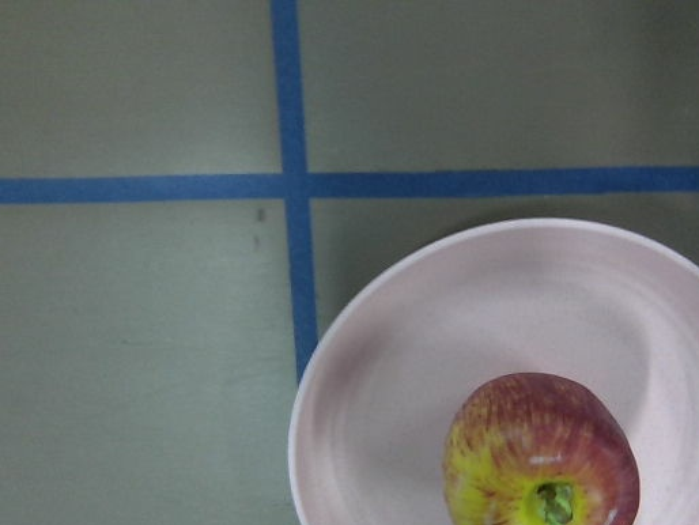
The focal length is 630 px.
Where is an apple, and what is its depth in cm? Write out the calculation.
Pixel: (541, 482)
Opposite edges: (444, 476), (638, 476)
Span in pixels = 638 - 444 = 194 px
True span ≈ 6.6 cm
Distance from the camera = focal length · true span / span in pixels = 630 · 6.6 / 194 = 21.4 cm
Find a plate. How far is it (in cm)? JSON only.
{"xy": [588, 302], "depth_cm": 25.7}
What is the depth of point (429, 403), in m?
0.271
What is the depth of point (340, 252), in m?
0.257
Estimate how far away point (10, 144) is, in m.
0.244
